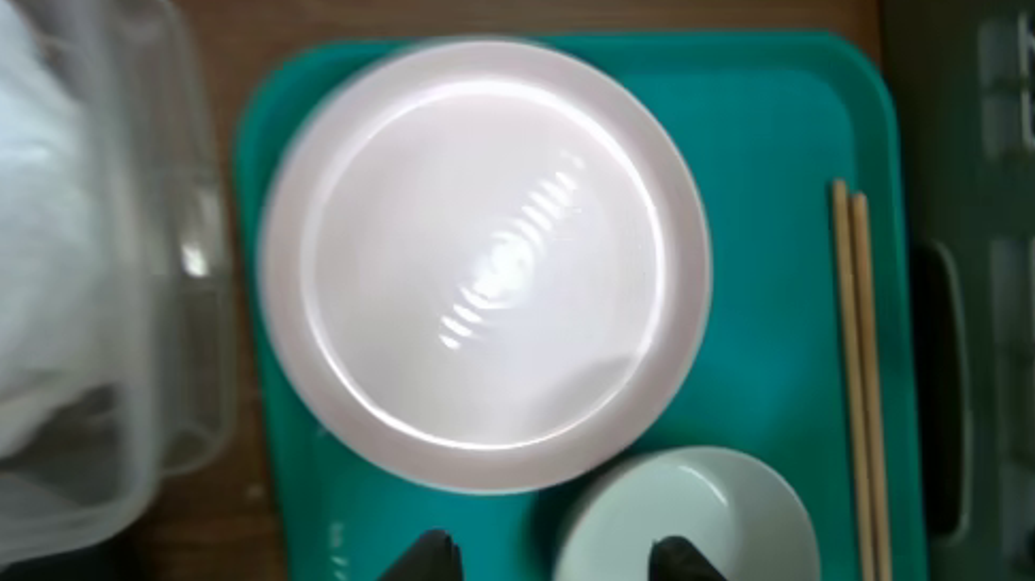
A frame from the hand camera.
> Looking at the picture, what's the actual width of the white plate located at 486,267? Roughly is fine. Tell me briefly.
Measured across, the white plate located at 486,267 comes to 7 inches.
